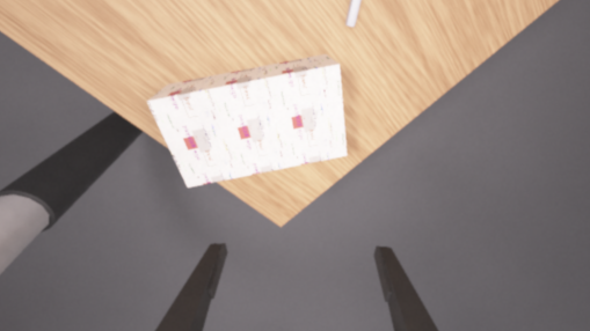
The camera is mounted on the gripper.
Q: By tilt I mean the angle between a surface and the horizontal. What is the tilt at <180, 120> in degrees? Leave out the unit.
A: 0
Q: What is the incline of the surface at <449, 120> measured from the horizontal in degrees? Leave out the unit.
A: 0
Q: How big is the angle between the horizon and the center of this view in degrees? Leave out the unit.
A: 61
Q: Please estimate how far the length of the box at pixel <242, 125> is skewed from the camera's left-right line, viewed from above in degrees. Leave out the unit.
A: 10
